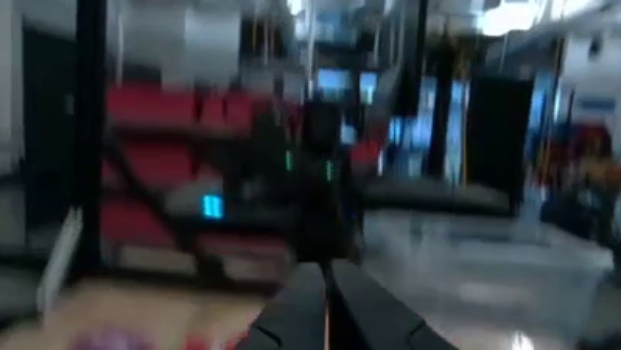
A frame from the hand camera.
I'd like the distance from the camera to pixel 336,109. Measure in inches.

roughly 27.9 in

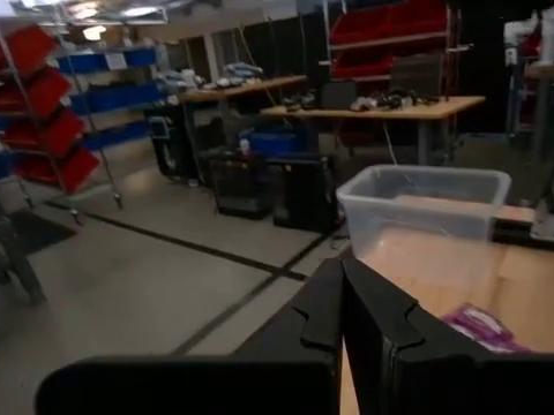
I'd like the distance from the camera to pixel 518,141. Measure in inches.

roughly 128.6 in

